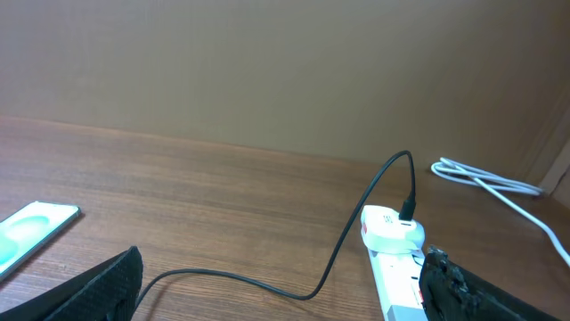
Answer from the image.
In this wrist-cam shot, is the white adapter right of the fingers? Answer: Yep
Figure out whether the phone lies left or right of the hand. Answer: Left
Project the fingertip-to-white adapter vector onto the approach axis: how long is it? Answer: 19.4 cm
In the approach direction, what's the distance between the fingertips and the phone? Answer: 20.2 cm
